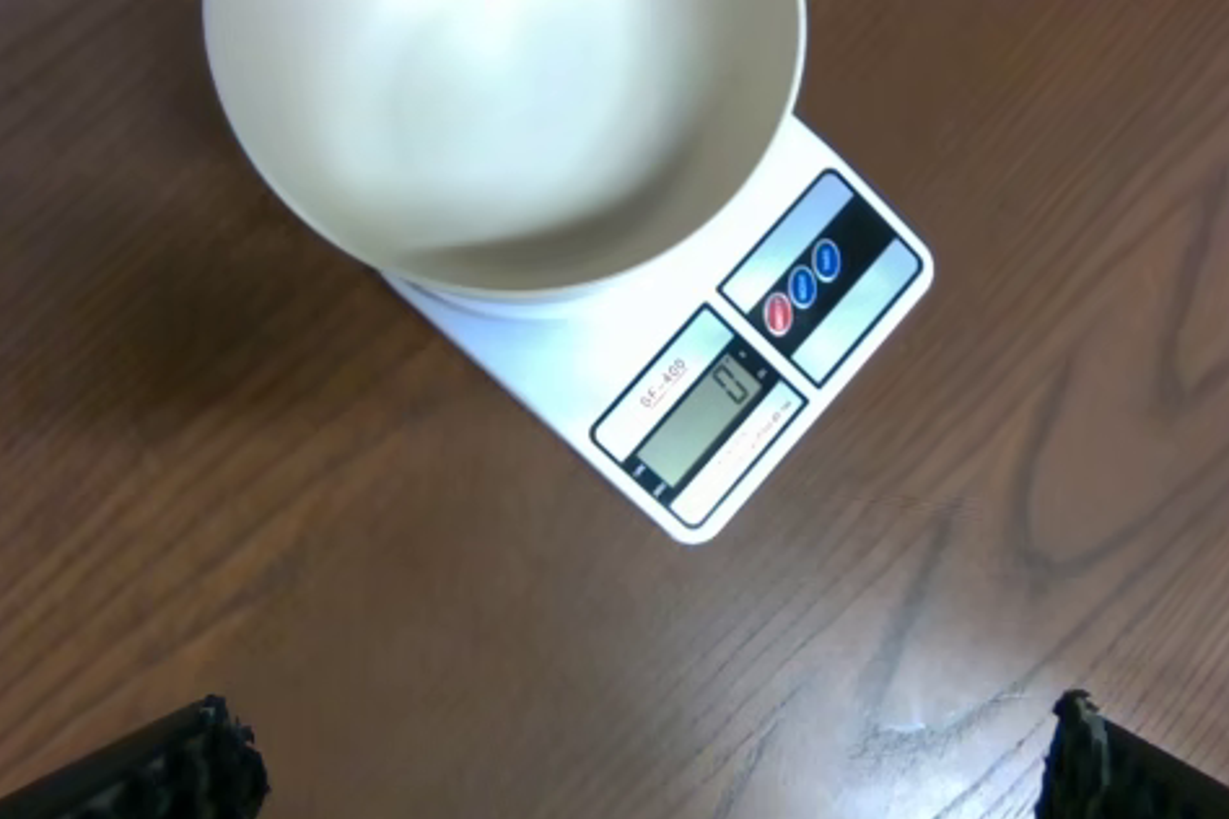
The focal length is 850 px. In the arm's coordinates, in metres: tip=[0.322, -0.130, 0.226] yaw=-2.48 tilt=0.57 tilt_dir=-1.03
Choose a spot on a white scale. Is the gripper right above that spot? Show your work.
White scale: at (688, 364)
Going straight down, the gripper lands at: (606, 615)
Gap right in the picture: about 0.029 m
Gap up in the picture: about 0.094 m
Picture right, in the arm's axes = (cos(yaw), sin(yaw)) = (cos(-2.48), sin(-2.48)) = (-0.789, -0.614)
Picture up, in the arm's axes = (-sin(yaw), cos(yaw)) = (0.614, -0.789)
Move = gap right * picture right + gap up * picture up = 0.029 * (-0.789, -0.614) + 0.094 * (0.614, -0.789) = (0.035, -0.092) m
Goal = tip + move = (0.322, -0.130) + (0.035, -0.092) = (0.357, -0.222) m
Distance to move = sqrt(0.035^2 + (-0.092)^2) = 0.098 m
Lined up (within 0.02 m)? 0.098 >= 0.02, so no
